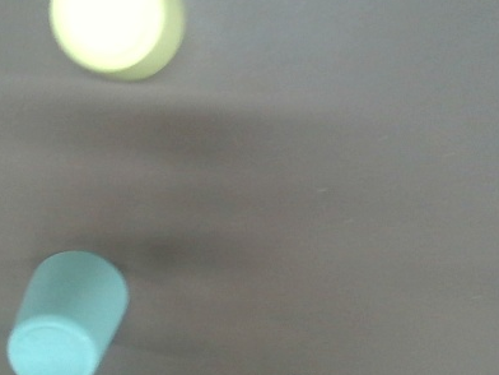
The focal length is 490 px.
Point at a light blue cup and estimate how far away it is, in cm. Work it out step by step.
Position in the image: (75, 301)
Edge pixels: (23, 300), (108, 343)
Apparent span = sqrt((108 - 23)^2 + (343 - 300)^2) = 95 px
Real span: about 6.2 cm
Distance = focal length * real span / apparent span = 490 * 6.2 / 95 = 32.0 cm
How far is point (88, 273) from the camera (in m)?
0.344
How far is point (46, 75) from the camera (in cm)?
32.8
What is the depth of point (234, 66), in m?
0.325
